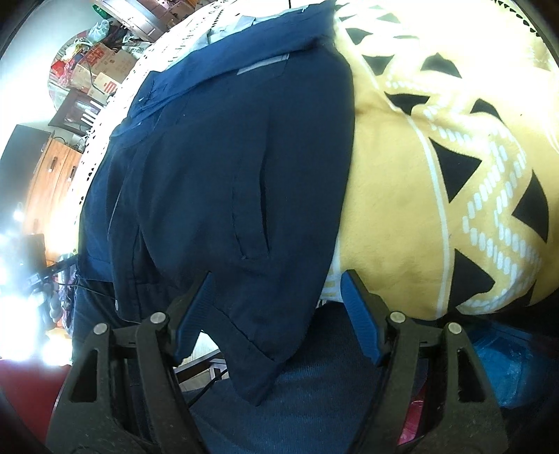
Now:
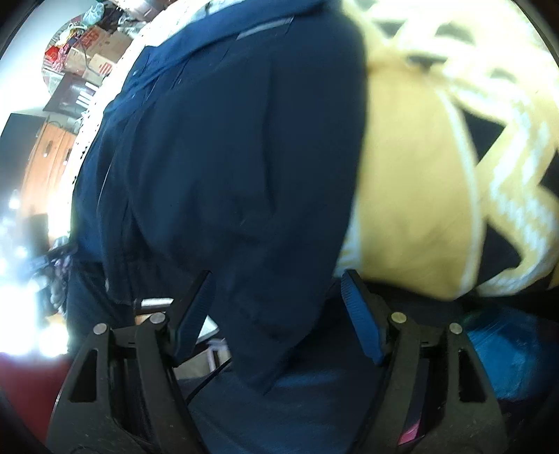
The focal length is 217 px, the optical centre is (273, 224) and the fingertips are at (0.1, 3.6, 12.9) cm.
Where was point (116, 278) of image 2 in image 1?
[125, 300]
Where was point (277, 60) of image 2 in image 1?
[274, 101]
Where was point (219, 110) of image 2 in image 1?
[222, 151]
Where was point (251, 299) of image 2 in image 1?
[251, 322]
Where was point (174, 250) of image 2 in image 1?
[183, 278]
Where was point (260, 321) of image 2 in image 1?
[257, 340]
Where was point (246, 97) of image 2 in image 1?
[245, 141]
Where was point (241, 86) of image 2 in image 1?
[241, 128]
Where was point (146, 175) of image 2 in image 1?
[157, 207]
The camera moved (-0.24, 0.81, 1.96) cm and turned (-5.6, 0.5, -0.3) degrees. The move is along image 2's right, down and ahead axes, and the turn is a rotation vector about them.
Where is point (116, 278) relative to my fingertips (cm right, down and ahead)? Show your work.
Match in image 1: (125, 300)
Lens distortion: too large to triangulate
Estimated depth ~ 19.3 cm
Right of the camera ~ -17.8 cm
Down from the camera ~ 6.1 cm
From the fingertips = (right, down, depth) - fingertips = (-17.8, 6.1, 19.3) - (0.1, 3.6, 12.9) = (-17.9, 2.5, 6.4) cm
Between the fingers? no
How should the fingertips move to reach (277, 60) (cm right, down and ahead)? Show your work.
Match in image 1: (274, 101)
Lens distortion: too large to triangulate
Estimated depth ~ 13.5 cm
Right of the camera ~ 0.4 cm
Down from the camera ~ -13.0 cm
From the fingertips = (right, down, depth) - fingertips = (0.4, -13.0, 13.5) - (0.1, 3.6, 12.9) = (0.3, -16.6, 0.6) cm
Between the fingers? no
